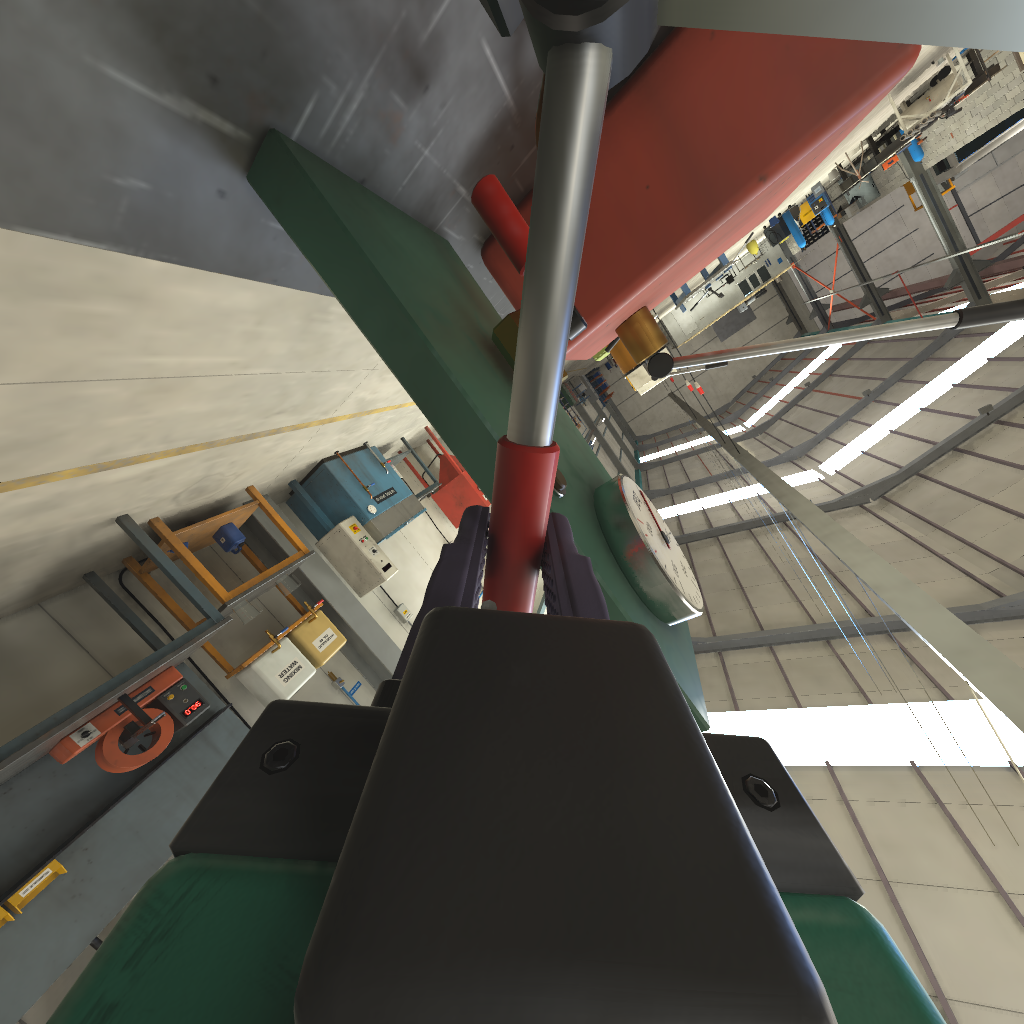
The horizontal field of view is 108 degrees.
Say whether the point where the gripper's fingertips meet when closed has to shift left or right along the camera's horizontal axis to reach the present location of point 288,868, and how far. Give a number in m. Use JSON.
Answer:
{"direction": "left", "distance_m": 0.026}

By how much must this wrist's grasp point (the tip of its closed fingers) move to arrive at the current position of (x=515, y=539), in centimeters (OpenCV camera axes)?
(0.0, 0.4, -3.5)

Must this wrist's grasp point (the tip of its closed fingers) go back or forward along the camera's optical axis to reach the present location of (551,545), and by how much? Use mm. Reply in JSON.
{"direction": "back", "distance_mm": 32}

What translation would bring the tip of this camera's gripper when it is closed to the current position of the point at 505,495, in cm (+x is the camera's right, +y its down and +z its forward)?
(-0.4, -1.2, -4.0)

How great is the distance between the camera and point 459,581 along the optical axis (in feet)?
0.355

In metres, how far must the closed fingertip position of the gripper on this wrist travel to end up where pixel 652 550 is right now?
0.128

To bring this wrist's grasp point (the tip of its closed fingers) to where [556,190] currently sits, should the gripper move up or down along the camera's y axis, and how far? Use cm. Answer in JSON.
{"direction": "up", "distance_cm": 8.9}

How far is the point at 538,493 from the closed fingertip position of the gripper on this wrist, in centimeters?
4.4

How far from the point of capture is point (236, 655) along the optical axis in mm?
2986

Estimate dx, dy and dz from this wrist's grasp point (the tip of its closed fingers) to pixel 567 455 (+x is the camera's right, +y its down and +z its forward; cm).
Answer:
(4.4, -5.3, 13.3)

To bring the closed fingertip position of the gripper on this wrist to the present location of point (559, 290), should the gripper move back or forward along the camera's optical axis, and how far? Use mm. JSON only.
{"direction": "back", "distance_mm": 64}

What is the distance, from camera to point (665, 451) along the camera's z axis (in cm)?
2796.5

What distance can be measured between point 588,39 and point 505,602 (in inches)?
6.16

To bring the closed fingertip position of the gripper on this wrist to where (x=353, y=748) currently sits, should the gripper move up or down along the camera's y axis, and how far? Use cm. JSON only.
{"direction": "down", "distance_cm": 2.7}

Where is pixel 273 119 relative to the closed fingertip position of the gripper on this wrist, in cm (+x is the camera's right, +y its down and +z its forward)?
(-11.8, -19.9, 1.2)

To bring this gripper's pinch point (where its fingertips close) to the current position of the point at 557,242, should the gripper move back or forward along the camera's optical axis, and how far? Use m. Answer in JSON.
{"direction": "back", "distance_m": 0.069}

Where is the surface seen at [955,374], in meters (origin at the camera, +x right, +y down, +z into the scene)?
(15.710, -4.871, 13.048)

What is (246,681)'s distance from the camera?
2.751 m

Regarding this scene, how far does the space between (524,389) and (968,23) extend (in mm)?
114
